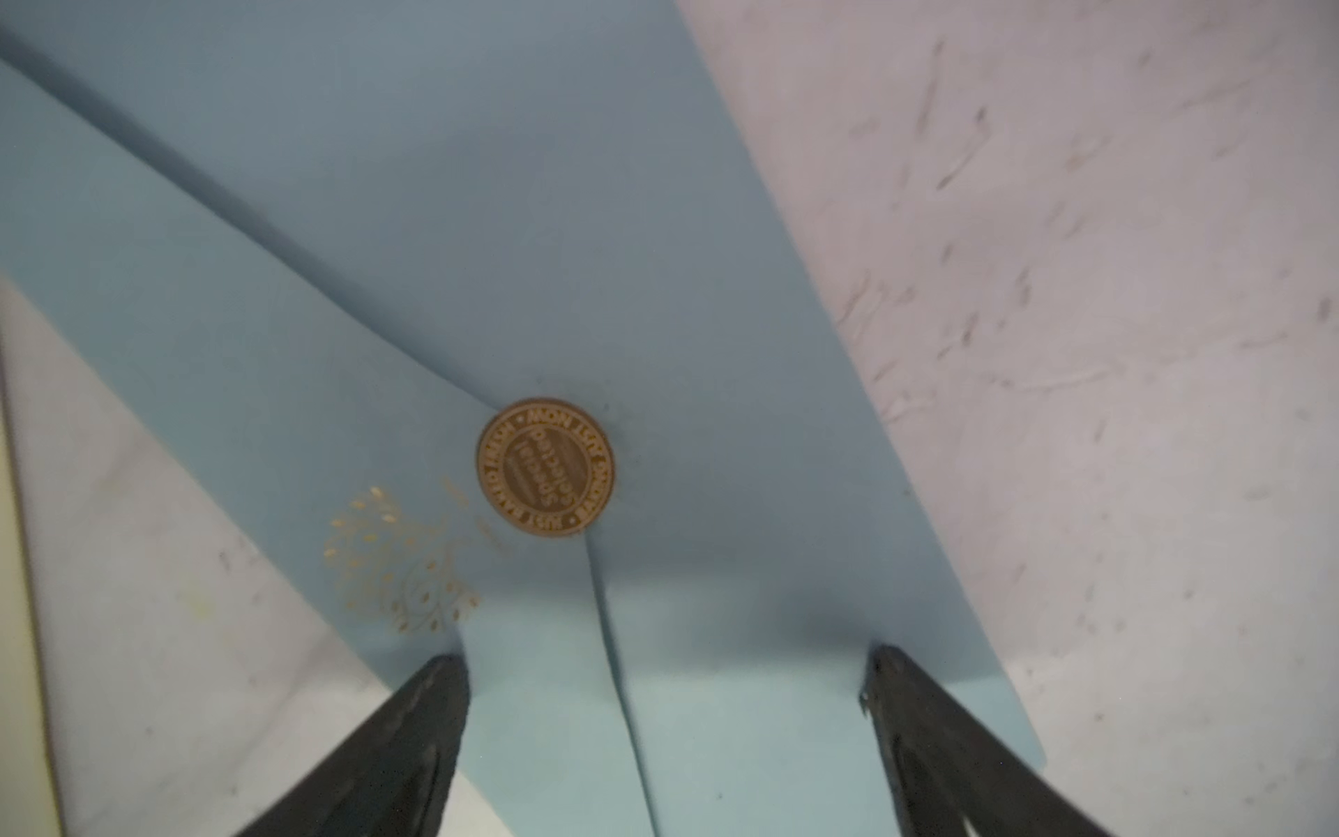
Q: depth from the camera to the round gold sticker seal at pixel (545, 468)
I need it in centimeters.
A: approx. 8.7 centimeters
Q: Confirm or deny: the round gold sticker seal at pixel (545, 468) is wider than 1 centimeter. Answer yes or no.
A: yes
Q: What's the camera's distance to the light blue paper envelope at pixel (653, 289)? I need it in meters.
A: approx. 0.081 meters
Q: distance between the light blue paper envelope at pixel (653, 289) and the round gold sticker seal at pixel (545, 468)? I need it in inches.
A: approx. 1.4 inches
